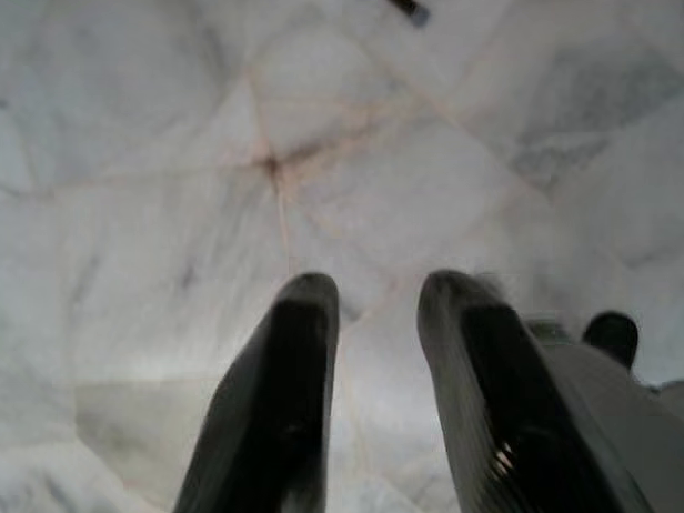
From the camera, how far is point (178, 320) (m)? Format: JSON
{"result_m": 0.727}
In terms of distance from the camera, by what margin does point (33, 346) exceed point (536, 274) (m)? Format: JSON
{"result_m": 0.131}
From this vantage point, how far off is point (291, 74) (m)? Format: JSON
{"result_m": 0.698}
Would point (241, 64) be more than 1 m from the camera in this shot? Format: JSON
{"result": false}
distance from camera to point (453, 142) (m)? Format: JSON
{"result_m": 0.667}
